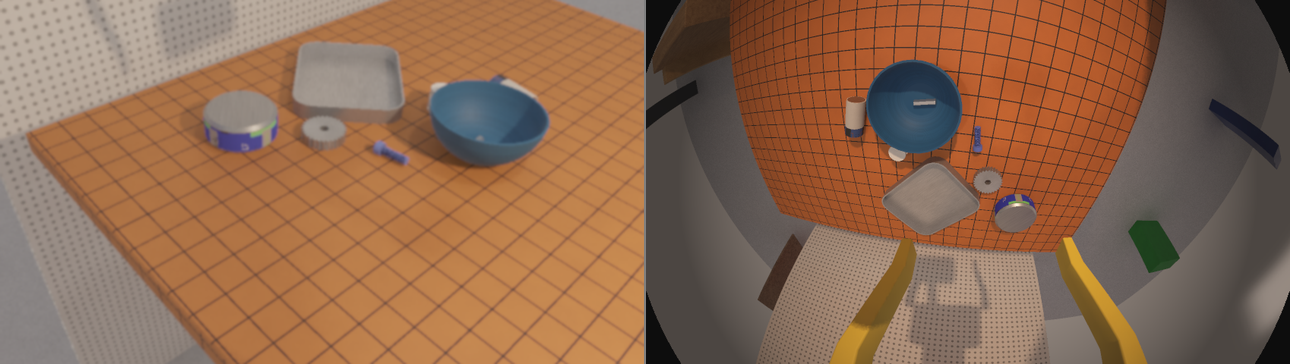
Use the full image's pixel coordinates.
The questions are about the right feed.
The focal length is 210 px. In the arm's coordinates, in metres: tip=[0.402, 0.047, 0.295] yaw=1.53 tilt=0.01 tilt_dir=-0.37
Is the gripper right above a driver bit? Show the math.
Driver bit: at (924, 101)
Going straight down, the gripper lands at: (979, 109)
Offset right in the image ≈ -0.080 m
Offset up in the image ≈ 0.018 m
Image right, in the arm's axes = (cos(yaw), sin(yaw)) = (cos(1.53), sin(1.53)) = (0.041, 0.999)
Image up, in the arm's axes = (-sin(yaw), cos(yaw)) = (-0.999, 0.041)
Move = offset right × image right + offset up × image up = -0.080 × (0.041, 0.999) + 0.018 × (-0.999, 0.041) = (-0.021, -0.079) m
New position = tip + move = (0.402, 0.047) + (-0.021, -0.079) = (0.381, -0.032) m
Length of the move = √((-0.021)² + (-0.079)²) = 0.082 m
Lined up (within 0.02 m)? 0.082 ≥ 0.02, so no
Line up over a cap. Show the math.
Cap: at (897, 154)
Going straight down, the gripper lands at: (979, 109)
Offset right in the image ≈ -0.131 m
Offset up in the image ≈ -0.060 m
Image right, in the arm's axes = (cos(yaw), sin(yaw)) = (cos(1.53), sin(1.53)) = (0.041, 0.999)
Image up, in the arm's axes = (-sin(yaw), cos(yaw)) = (-0.999, 0.041)
Move = offset right × image right + offset up × image up = -0.131 × (0.041, 0.999) + (-0.060) × (-0.999, 0.041) = (0.055, -0.133) m
New position = tip + move = (0.402, 0.047) + (0.055, -0.133) = (0.457, -0.086) m
Length of the move = √(0.055² + (-0.133)²) = 0.144 m
Lined up before the move (within 0.02 m)? 0.144 ≥ 0.02, so no
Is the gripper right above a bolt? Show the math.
Bolt: at (977, 139)
Going straight down, the gripper lands at: (979, 109)
Offset right in the image ≈ -0.002 m
Offset up in the image ≈ -0.046 m
Image right, in the arm's axes = (cos(yaw), sin(yaw)) = (cos(1.53), sin(1.53)) = (0.041, 0.999)
Image up, in the arm's axes = (-sin(yaw), cos(yaw)) = (-0.999, 0.041)
Move = offset right × image right + offset up × image up = -0.002 × (0.041, 0.999) + (-0.046) × (-0.999, 0.041) = (0.046, -0.004) m
New position = tip + move = (0.402, 0.047) + (0.046, -0.004) = (0.448, 0.043) m
Length of the move = √(0.046² + (-0.004)²) = 0.046 m
Lined up (within 0.02 m)? 0.046 ≥ 0.02, so no
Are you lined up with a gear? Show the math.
Gear: at (985, 183)
Going straight down, the gripper lands at: (979, 109)
Offset right in the image ≈ 0.014 m
Offset up in the image ≈ -0.134 m
Image right, in the arm's axes = (cos(yaw), sin(yaw)) = (cos(1.53), sin(1.53)) = (0.041, 0.999)
Image up, in the arm's axes = (-sin(yaw), cos(yaw)) = (-0.999, 0.041)
Move = offset right × image right + offset up × image up = 0.014 × (0.041, 0.999) + (-0.134) × (-0.999, 0.041) = (0.134, 0.008) m
New position = tip + move = (0.402, 0.047) + (0.134, 0.008) = (0.536, 0.055) m
Length of the move = √(0.134² + 0.008²) = 0.134 m
Lined up (within 0.02 m)? 0.134 ≥ 0.02, so no
